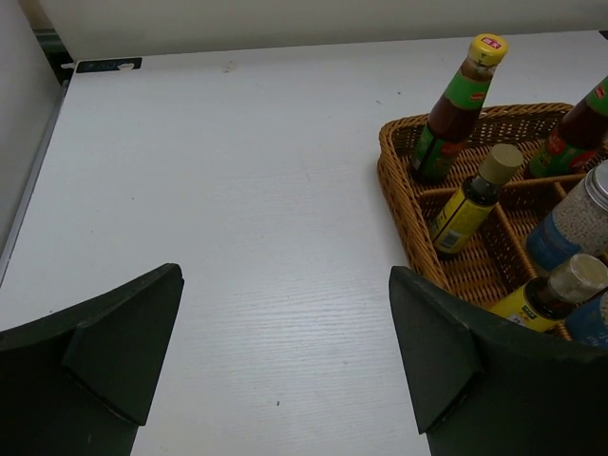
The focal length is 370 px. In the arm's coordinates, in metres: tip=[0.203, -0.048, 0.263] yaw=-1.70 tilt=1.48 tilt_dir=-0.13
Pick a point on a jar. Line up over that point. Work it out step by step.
Jar: pixel (575, 228)
Where the gripper would land: (283, 395)
Error right in the picture ≈ 0.264 m
Error up in the picture ≈ 0.123 m
Picture right, in the arm's axes = (cos(yaw), sin(yaw)) = (cos(-1.70), sin(-1.70)) = (-0.129, -0.992)
Picture up, in the arm's axes = (-sin(yaw), cos(yaw)) = (0.992, -0.129)
Move = error right × picture right + error up × picture up = 0.264 × (-0.129, -0.992) + 0.123 × (0.992, -0.129) = (0.088, -0.278) m
Target = tip + move = (0.203, -0.048) + (0.088, -0.278) = (0.291, -0.326) m
Distance to move = √(0.088² + (-0.278)²) = 0.292 m
Lined up before moving (within 0.02 m)? 0.292 ≥ 0.02, so no
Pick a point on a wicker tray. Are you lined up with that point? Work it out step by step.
Wicker tray: pixel (492, 265)
Where the gripper would land: (283, 395)
Error right in the picture ≈ 0.242 m
Error up in the picture ≈ 0.141 m
Picture right, in the arm's axes = (cos(yaw), sin(yaw)) = (cos(-1.70), sin(-1.70)) = (-0.129, -0.992)
Picture up, in the arm's axes = (-sin(yaw), cos(yaw)) = (0.992, -0.129)
Move = error right × picture right + error up × picture up = 0.242 × (-0.129, -0.992) + 0.141 × (0.992, -0.129) = (0.109, -0.258) m
Target = tip + move = (0.203, -0.048) + (0.109, -0.258) = (0.312, -0.306) m
Distance to move = √(0.109² + (-0.258)²) = 0.280 m
Lined up (within 0.02 m)? 0.280 ≥ 0.02, so no
